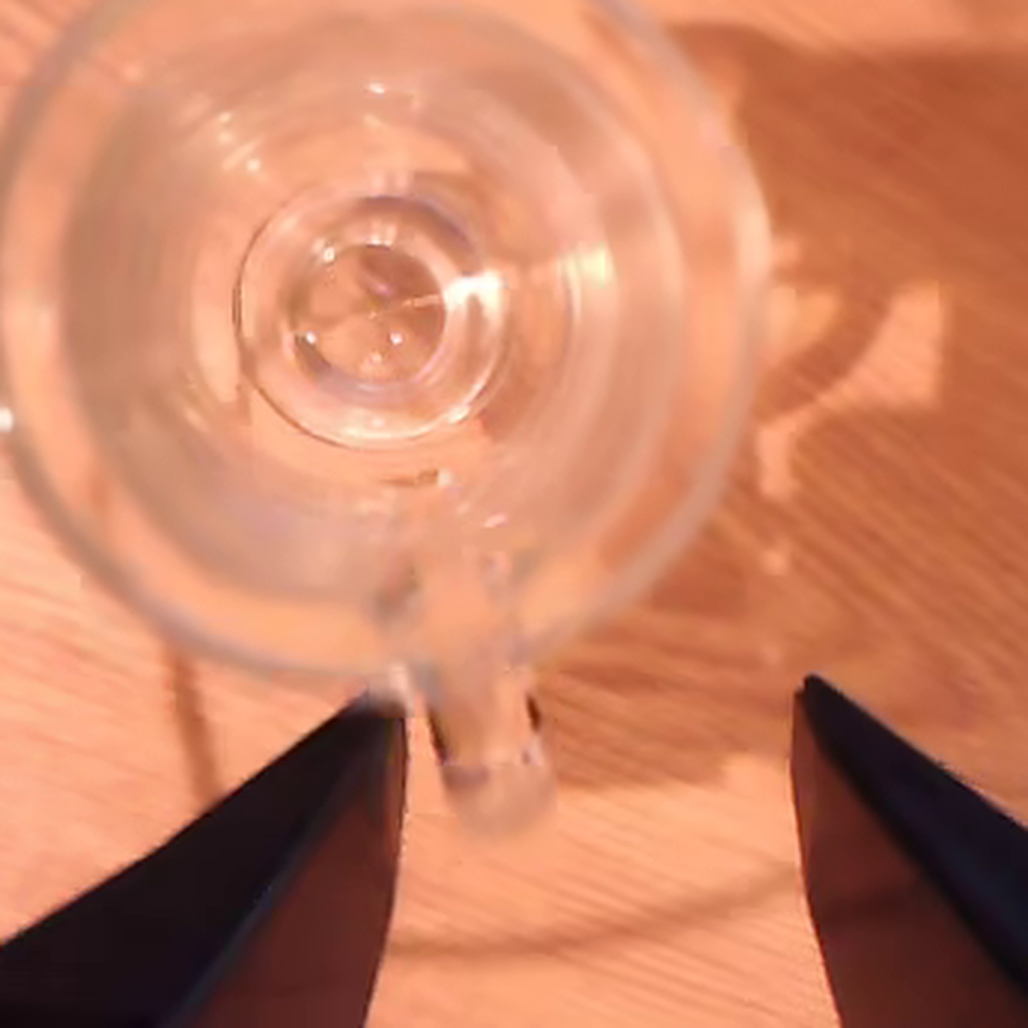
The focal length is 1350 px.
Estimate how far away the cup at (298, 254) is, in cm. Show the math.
Real span ≈ 12.7 cm
Opposite edges: (21, 90), (712, 501)
Span in pixels = √((712 − 21)² + (501 − 90)²) = 804 px
Distance = focal length × real span / span in pixels = 1350 × 12.7 / 804 = 21.3 cm
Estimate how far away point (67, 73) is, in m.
0.209
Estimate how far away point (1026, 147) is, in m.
0.235
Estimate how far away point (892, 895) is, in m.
0.101
